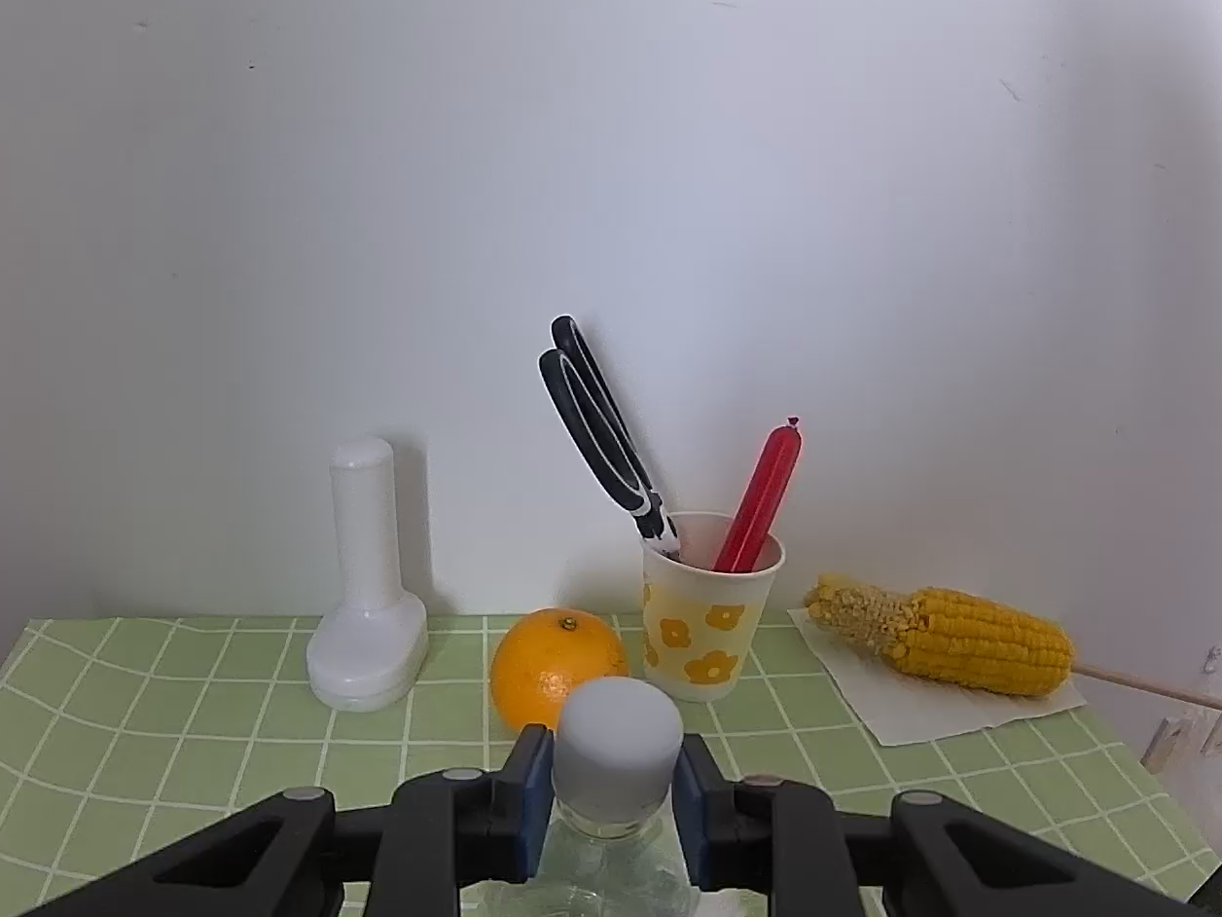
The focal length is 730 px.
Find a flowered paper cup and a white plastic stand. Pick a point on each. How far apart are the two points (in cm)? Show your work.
Flowered paper cup: pixel (702, 629), depth ≈ 35.9 cm
White plastic stand: pixel (367, 580), depth ≈ 37.4 cm
Gap in the image plane ≈ 17.8 cm
Depth gap = 37.4 − 35.9 = 1.5 cm
Distance = √(gap in the image plane² + depth gap²) = √(17.8² + 1.5²) = 17.9 cm
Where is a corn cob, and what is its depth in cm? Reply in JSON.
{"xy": [957, 639], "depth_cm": 37.9}
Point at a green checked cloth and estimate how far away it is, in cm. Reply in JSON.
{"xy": [158, 745], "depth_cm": 29.6}
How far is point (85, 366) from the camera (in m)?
0.35
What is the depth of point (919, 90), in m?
0.33
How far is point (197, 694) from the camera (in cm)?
33.5
